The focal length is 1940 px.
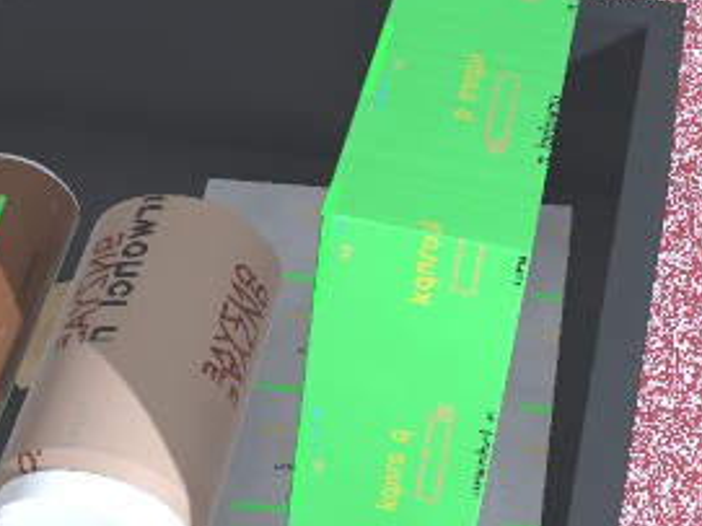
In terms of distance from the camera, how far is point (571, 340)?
803mm

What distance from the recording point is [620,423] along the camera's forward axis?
0.648 m

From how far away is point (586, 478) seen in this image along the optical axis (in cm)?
63.7

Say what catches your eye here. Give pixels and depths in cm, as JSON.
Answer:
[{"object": "jar", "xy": [135, 408], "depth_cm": 68.9}]

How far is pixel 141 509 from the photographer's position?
2.204 ft

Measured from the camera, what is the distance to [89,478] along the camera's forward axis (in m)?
0.672

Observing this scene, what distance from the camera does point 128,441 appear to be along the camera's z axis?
2.230 ft

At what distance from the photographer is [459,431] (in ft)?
1.940
